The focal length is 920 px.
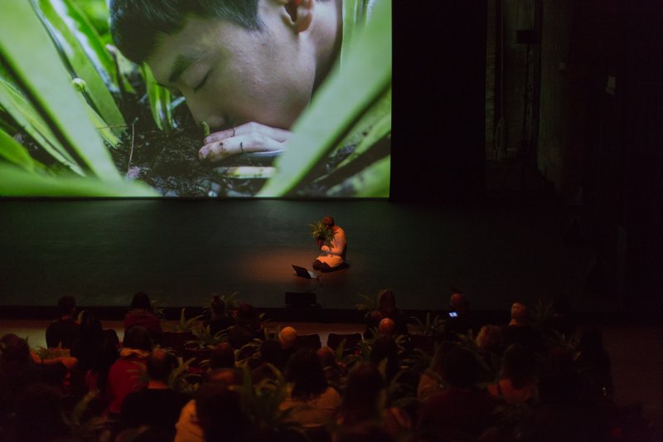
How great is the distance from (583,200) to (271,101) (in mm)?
4836

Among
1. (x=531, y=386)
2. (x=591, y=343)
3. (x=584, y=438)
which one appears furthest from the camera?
(x=591, y=343)

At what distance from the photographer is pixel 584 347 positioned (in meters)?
5.31

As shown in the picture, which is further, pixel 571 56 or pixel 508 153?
pixel 508 153

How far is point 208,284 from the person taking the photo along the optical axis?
935cm

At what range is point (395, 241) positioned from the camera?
11.1 metres

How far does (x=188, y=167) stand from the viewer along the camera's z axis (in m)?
13.9

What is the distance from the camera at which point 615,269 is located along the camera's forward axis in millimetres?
9234

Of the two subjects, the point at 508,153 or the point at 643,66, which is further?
the point at 508,153

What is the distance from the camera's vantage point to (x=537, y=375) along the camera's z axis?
3949mm

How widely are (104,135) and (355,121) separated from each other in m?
3.79

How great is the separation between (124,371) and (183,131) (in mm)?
9164

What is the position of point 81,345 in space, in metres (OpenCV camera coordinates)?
(-1.48, 0.74, 5.47)

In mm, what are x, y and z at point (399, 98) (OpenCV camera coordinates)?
(1011, -1814, 13680)

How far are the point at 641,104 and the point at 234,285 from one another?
4233mm

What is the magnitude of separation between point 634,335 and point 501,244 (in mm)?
2914

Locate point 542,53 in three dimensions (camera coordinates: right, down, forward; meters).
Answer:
(3.58, -2.85, 15.72)

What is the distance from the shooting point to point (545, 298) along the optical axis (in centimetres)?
879

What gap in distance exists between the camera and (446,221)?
12.5 m

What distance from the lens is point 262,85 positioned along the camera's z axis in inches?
531

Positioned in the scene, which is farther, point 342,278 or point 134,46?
point 134,46

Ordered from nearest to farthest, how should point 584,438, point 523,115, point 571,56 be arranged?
point 584,438 → point 571,56 → point 523,115

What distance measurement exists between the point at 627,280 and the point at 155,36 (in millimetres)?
7892
